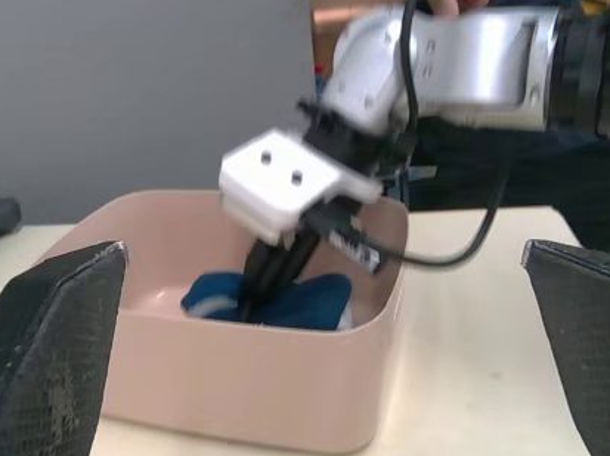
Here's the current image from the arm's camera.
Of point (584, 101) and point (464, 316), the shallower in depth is point (584, 101).
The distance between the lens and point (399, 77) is 312 mm.
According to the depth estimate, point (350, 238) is 290 mm from the camera.
